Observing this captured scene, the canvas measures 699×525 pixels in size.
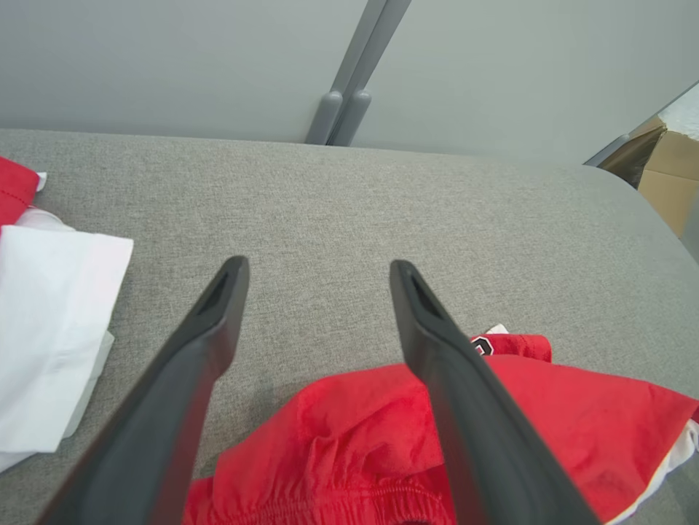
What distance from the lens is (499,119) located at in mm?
719

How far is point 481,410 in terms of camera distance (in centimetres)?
6.9

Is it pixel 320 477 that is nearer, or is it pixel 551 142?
pixel 320 477

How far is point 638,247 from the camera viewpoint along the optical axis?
43.8 centimetres

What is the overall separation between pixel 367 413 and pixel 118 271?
0.408ft

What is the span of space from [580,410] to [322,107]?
0.479m

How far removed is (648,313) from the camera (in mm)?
373

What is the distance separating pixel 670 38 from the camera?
660 millimetres

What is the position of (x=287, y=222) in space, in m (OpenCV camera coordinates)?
(-0.043, -0.029, 0.243)

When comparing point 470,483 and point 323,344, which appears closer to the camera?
point 470,483

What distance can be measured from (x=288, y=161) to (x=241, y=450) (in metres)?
0.204

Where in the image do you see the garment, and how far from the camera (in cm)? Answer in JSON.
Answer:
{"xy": [352, 438], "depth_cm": 16.3}

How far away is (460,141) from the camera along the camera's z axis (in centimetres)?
74.4

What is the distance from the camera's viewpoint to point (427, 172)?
1.129 feet

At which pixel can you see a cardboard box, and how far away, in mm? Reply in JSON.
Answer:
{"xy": [673, 172], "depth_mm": 1112}

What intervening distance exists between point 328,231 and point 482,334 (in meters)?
0.128

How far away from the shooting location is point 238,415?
174mm

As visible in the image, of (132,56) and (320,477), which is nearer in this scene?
(320,477)

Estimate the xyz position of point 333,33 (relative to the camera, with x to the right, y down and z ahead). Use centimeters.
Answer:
(-2.0, -28.9, 43.5)
